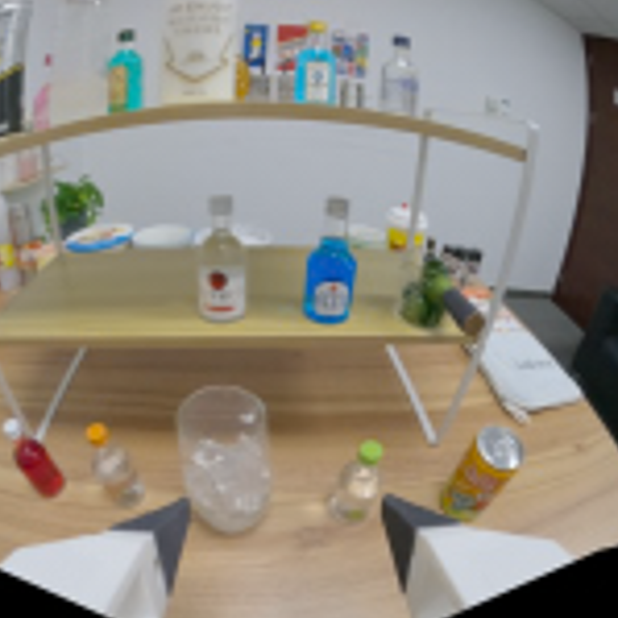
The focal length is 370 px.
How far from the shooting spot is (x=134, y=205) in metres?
1.901

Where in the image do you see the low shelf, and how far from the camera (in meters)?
(126, 304), 0.300 meters

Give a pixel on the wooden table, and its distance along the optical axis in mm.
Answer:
[292,578], 242 mm

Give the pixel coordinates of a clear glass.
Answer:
(221, 454)

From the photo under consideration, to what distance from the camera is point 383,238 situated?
742mm

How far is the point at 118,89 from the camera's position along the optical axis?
10.36 inches

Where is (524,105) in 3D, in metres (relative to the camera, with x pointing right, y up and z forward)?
(1.517, 1.417, 1.843)

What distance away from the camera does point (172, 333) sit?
0.878 ft

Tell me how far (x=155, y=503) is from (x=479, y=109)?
97.95 inches

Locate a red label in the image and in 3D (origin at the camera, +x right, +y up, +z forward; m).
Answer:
[221, 267], at (-0.064, 0.031, 0.261)

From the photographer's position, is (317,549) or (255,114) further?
(317,549)

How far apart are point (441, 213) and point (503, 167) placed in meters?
0.599

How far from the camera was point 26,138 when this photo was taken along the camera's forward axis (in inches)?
6.56

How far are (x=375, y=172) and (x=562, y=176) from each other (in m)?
1.599

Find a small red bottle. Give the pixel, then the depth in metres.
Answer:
(35, 466), 0.239 metres

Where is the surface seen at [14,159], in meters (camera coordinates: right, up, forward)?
(-1.175, 0.645, 1.005)

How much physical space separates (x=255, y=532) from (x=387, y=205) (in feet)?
6.920

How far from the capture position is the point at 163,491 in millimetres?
303

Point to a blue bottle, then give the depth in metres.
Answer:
[329,279], 0.276 metres

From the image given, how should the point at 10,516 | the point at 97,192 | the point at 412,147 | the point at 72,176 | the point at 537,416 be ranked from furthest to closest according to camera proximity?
the point at 412,147, the point at 72,176, the point at 97,192, the point at 537,416, the point at 10,516

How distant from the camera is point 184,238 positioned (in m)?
0.662

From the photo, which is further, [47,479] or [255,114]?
[47,479]

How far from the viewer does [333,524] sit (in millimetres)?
294
